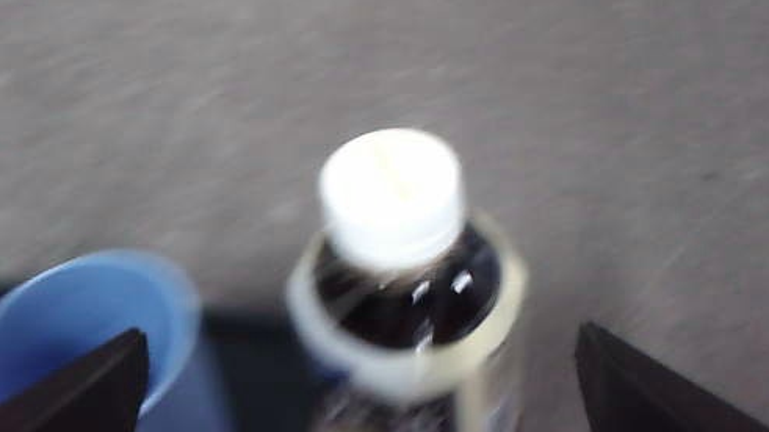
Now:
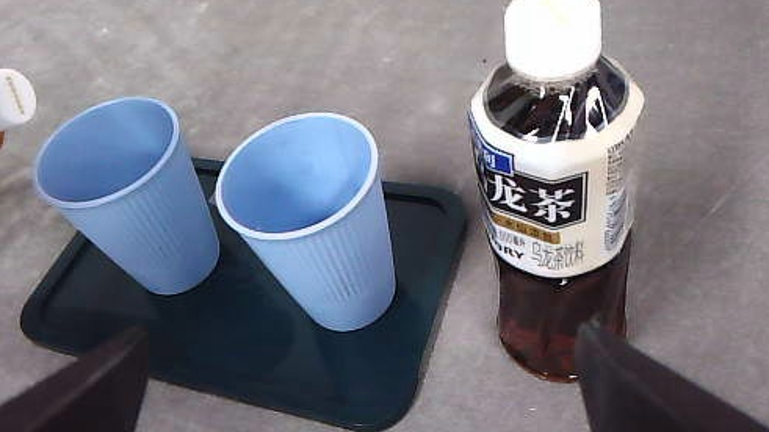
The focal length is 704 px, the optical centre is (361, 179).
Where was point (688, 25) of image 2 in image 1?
[555, 119]
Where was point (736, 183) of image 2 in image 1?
[621, 310]
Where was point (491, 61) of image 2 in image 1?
hidden
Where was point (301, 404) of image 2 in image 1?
out of view
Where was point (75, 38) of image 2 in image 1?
out of view
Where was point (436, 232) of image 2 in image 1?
[275, 384]
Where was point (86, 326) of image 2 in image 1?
out of view
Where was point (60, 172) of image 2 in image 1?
out of view
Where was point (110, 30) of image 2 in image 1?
out of view
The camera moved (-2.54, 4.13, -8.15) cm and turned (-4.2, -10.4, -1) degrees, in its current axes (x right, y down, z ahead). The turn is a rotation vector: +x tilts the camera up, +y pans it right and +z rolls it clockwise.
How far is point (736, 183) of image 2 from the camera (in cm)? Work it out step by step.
In image 1: (621, 310)
Lens distortion: small
Corrected for the turn = (621, 310) rotated by (4.2, 10.4, 1) degrees = (772, 272)
Parallax in y = 272 − 183 = 89 px
Pixels from centre = 272 − 179 = 93 px
Depth = (focal length × move down − pixels from centre × move ahead) / parallax = (704 × 4.13 − 93 × (-8.15)) / 89 = (2907.52 − (-757.95)) / 89 = 3665.47 / 89 = 41.2 cm
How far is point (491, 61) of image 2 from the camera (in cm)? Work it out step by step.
In image 1: hidden, so can't triangulate
Depth ≈ 52.7 cm
